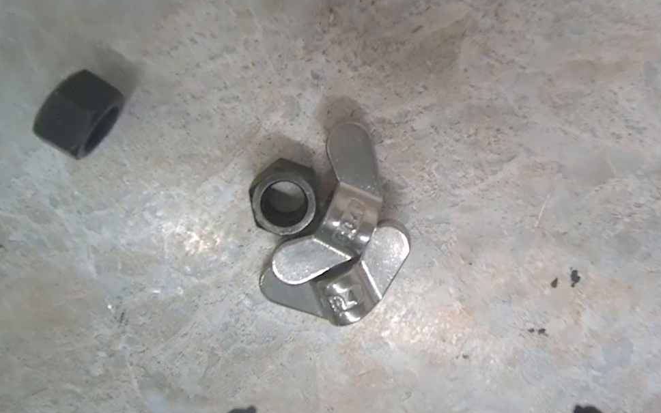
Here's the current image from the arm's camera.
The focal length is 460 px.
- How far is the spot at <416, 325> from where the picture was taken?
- Close to 18.4 cm.
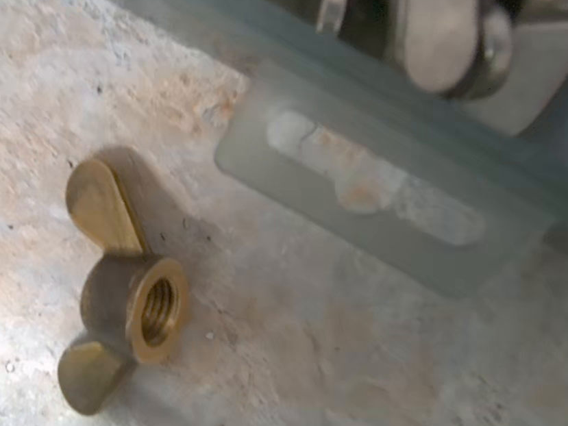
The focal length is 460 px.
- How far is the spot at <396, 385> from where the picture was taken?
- Close to 12.4 cm.
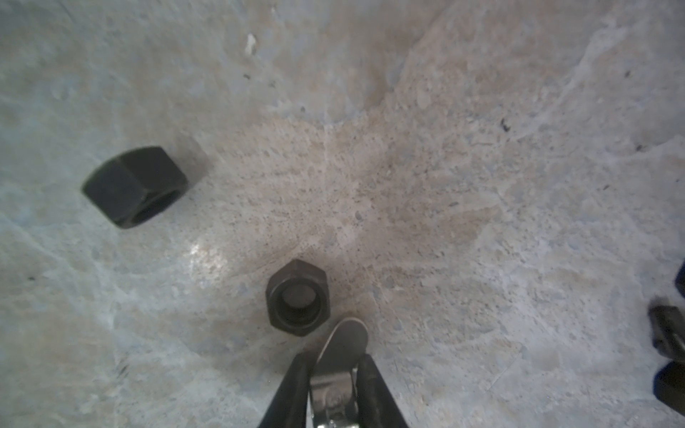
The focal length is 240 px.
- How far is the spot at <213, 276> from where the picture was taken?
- Close to 8.3 cm.
